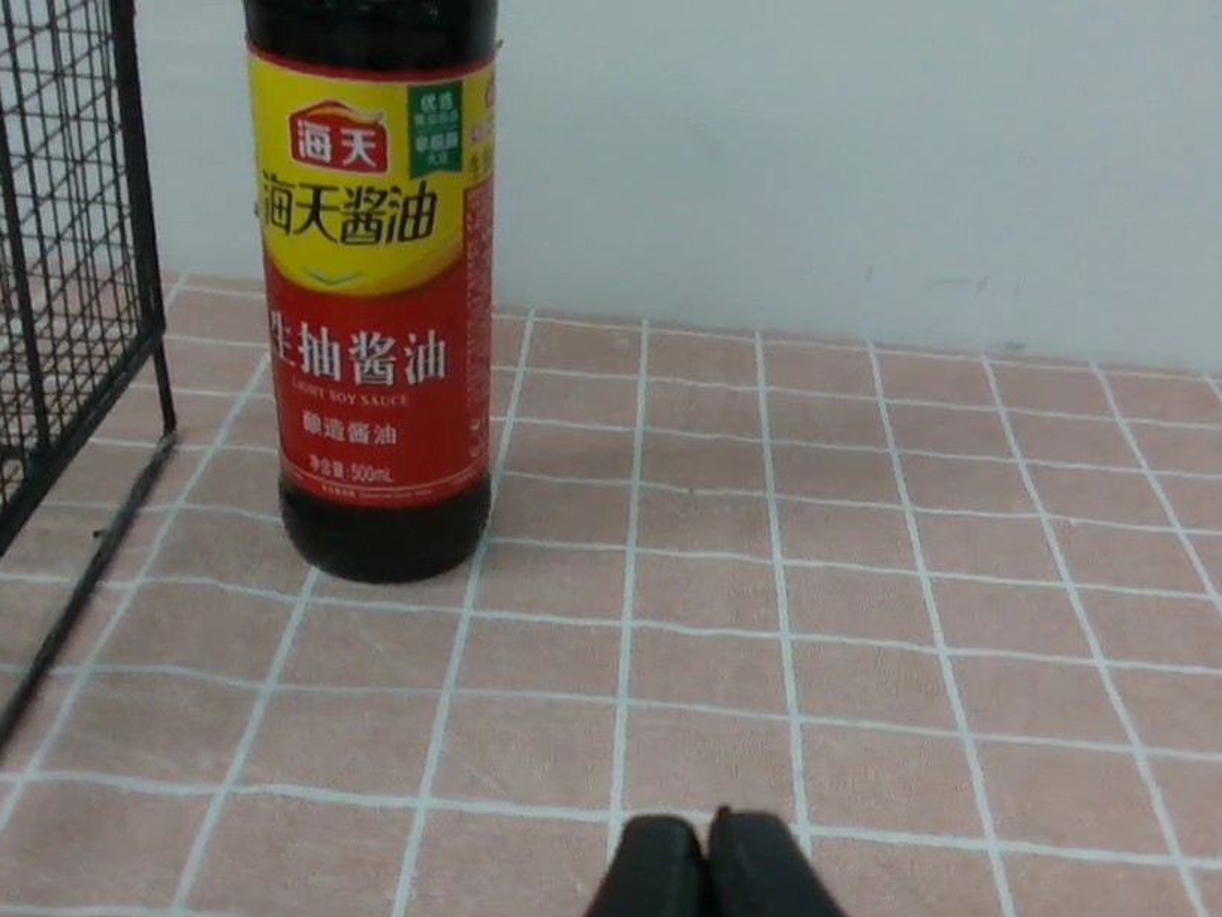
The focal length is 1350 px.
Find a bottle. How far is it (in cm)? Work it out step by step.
Location: (373, 301)
Edges: (266, 292), (491, 292)
Apparent span = 491 − 266 = 225 px
True span ≈ 5.9 cm
Distance from the camera = focal length × true span / apparent span = 1350 × 5.9 / 225 = 35.4 cm
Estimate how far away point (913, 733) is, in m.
0.395
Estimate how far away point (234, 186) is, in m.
0.584
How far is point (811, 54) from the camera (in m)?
0.548
